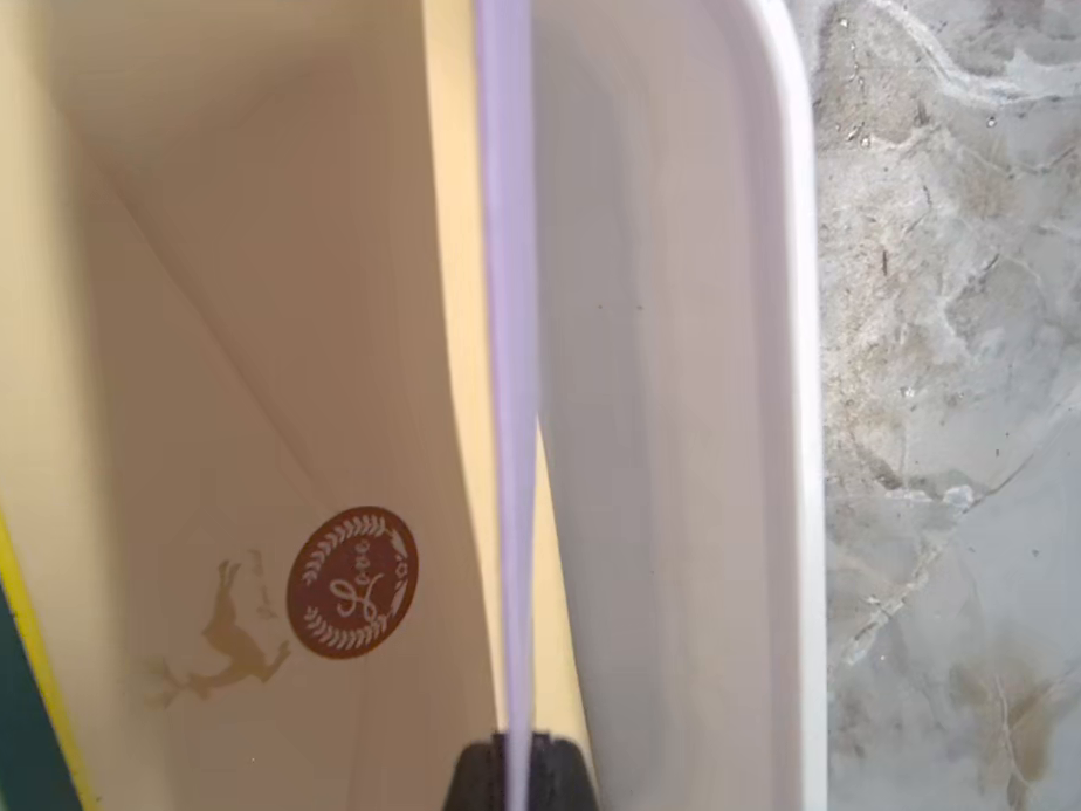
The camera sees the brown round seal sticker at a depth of 15.8 cm.
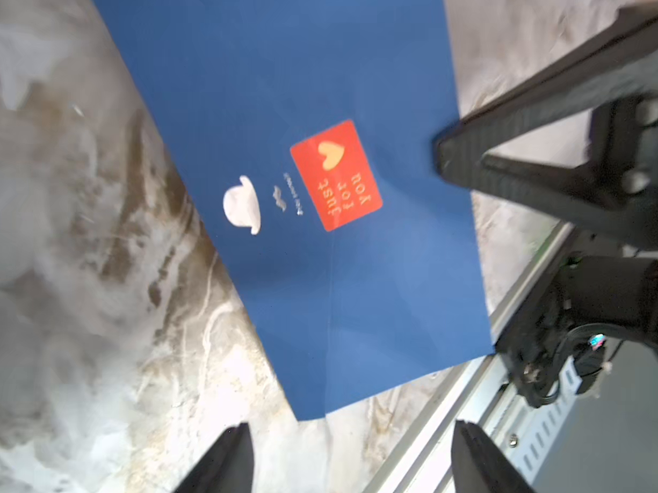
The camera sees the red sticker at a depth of 13.5 cm.
